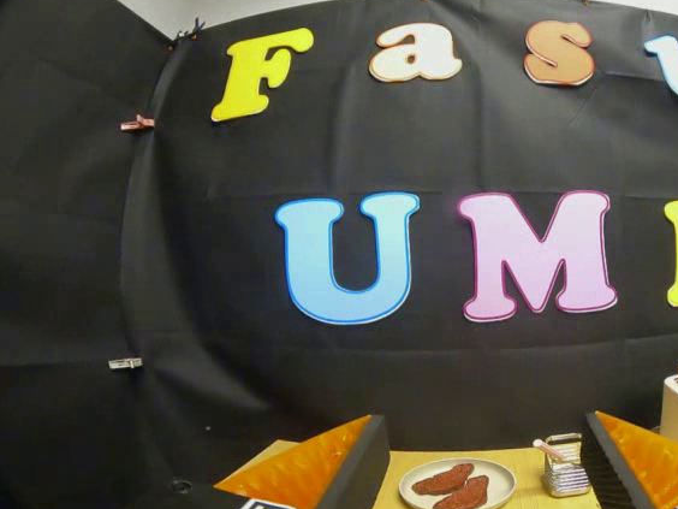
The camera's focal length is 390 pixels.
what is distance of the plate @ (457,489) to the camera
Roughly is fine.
0.56 m
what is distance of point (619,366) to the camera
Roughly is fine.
0.67 m
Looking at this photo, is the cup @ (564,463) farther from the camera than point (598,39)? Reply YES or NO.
NO
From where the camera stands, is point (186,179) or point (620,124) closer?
point (620,124)
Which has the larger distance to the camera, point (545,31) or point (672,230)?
point (545,31)
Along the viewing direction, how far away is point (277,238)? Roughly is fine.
0.90 m
